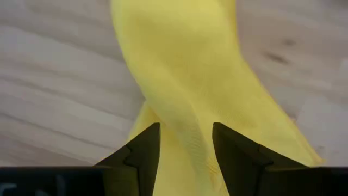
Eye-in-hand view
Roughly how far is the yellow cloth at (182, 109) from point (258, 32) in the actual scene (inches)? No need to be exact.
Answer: Approximately 4 in.
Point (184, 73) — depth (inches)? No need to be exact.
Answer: Somewhere near 7 in.
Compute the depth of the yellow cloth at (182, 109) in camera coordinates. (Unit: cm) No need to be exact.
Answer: The depth is 17 cm.
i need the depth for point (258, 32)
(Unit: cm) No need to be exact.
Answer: 17 cm from the camera.
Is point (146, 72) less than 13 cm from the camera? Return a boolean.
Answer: false
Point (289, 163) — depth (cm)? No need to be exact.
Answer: Looks like 6 cm.
